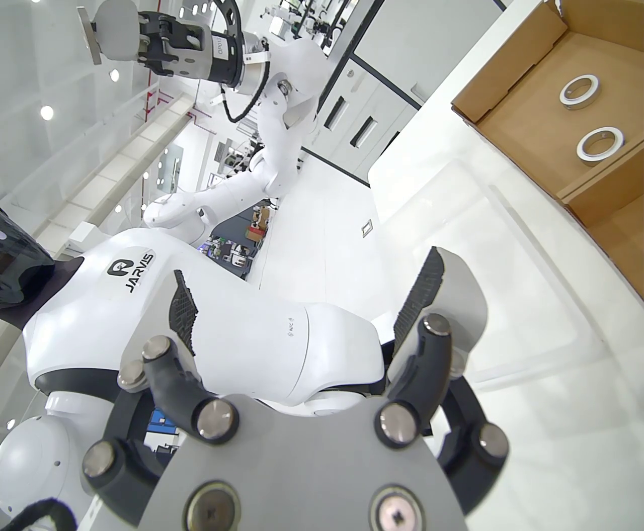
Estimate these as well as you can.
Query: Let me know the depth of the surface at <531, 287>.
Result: approx. 29.5 centimetres
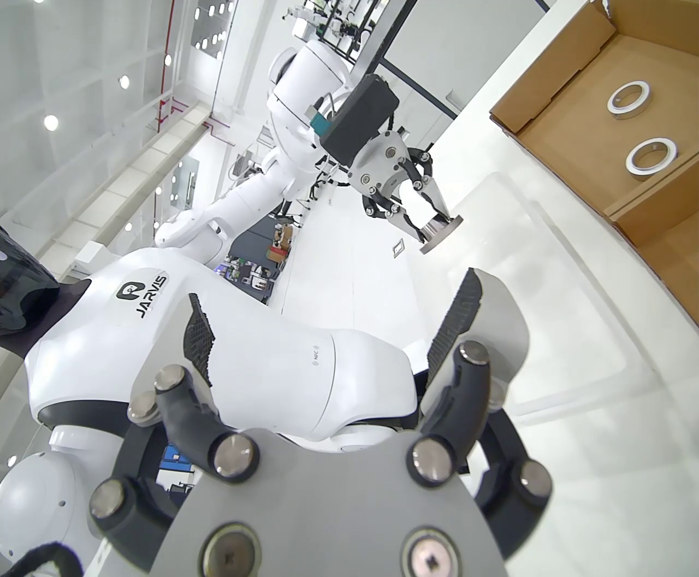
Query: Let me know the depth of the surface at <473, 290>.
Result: approx. 8.8 centimetres
